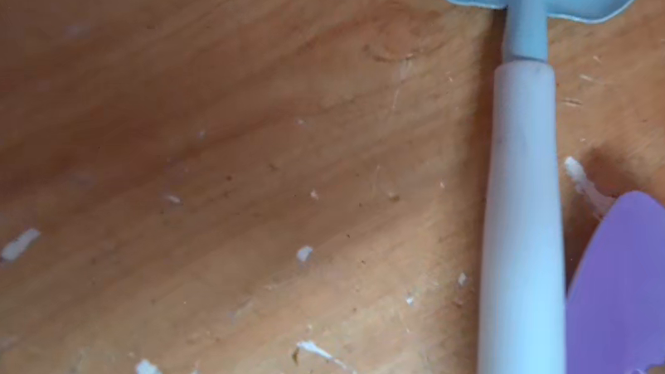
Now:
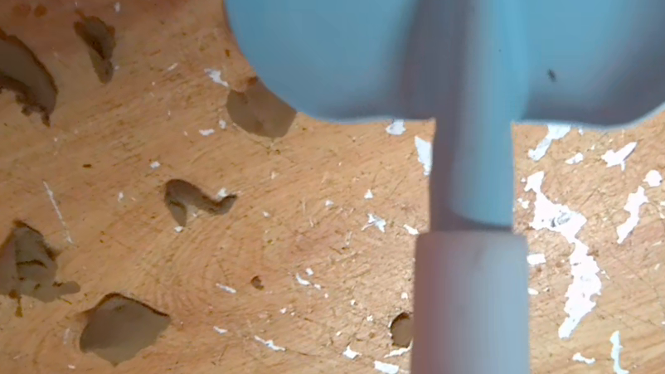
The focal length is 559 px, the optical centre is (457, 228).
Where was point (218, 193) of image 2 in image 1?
out of view
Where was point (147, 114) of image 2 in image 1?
out of view
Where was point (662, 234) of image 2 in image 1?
out of view
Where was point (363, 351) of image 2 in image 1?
out of view
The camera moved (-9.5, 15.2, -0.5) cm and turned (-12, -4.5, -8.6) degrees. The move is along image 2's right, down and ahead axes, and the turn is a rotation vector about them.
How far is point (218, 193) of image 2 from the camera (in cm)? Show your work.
Same point in image 1: out of view, so can't triangulate
Estimated depth ≈ 19.9 cm
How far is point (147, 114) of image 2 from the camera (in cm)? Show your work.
Same point in image 1: out of view, so can't triangulate
Estimated depth ≈ 18.7 cm
